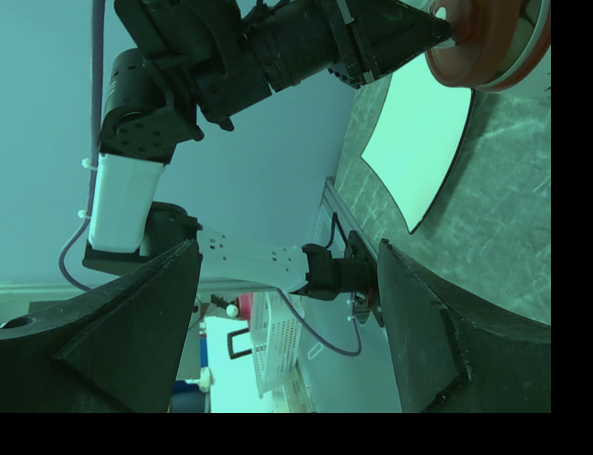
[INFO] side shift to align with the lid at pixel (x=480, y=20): 5.6 in to the right
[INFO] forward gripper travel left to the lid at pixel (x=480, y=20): 8.7 in
